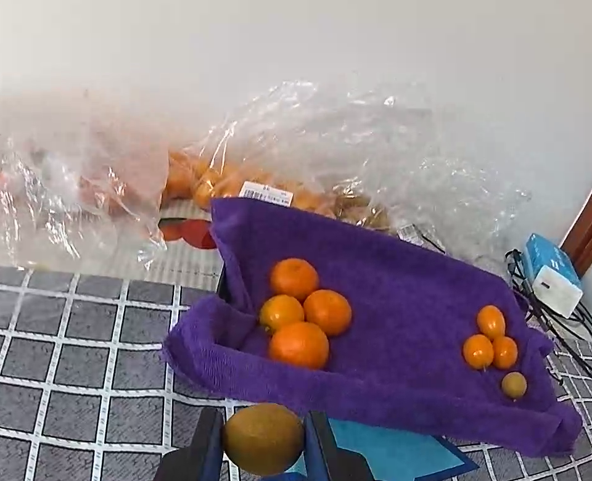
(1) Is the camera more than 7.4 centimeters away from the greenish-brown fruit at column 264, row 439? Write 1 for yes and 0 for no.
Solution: 1
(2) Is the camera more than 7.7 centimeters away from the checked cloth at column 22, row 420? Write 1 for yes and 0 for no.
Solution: 1
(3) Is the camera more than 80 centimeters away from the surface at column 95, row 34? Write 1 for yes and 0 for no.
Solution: 0
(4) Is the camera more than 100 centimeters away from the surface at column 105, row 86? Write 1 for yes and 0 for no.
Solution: 0
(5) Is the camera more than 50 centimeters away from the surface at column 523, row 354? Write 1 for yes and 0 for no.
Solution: 0
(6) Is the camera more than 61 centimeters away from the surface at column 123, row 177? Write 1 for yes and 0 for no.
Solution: 0
